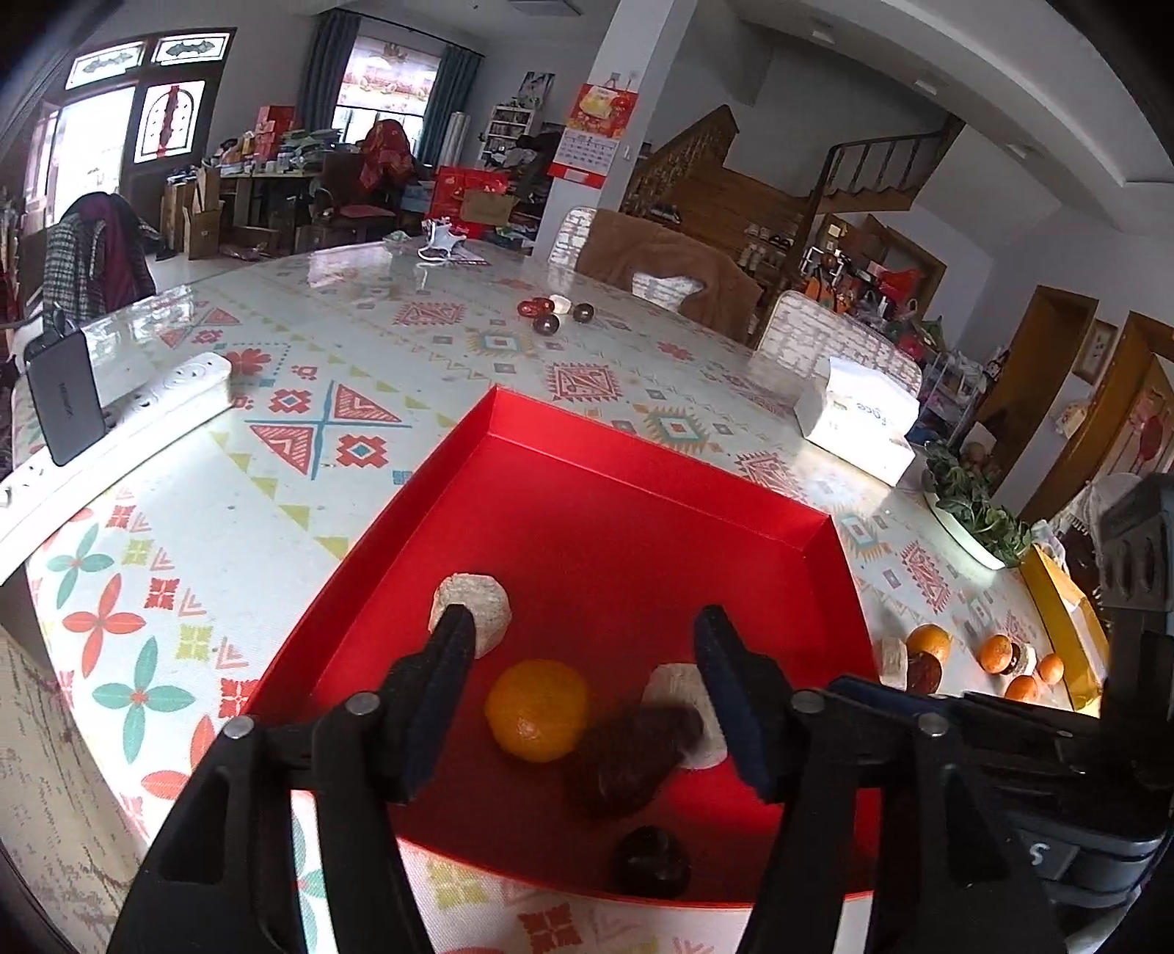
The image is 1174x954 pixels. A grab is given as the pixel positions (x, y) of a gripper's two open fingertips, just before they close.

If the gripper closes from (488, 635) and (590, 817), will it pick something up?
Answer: No

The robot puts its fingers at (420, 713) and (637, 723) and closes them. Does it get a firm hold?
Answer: No

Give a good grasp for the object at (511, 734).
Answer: [[506, 824], [557, 637]]

